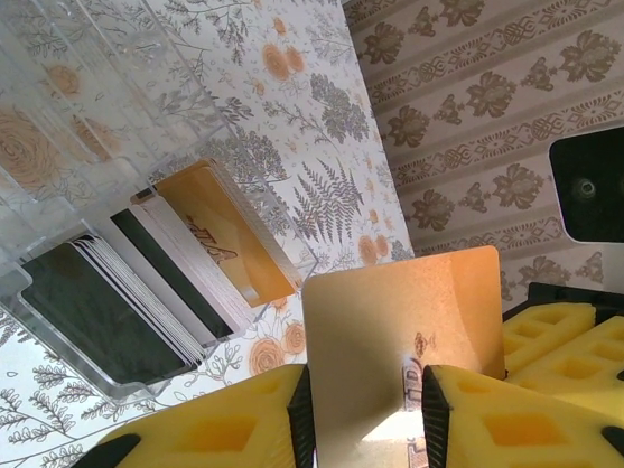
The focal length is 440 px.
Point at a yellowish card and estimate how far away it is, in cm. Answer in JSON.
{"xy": [193, 190], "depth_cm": 22.0}
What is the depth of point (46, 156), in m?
0.244
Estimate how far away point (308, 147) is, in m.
0.478
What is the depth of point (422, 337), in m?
0.101
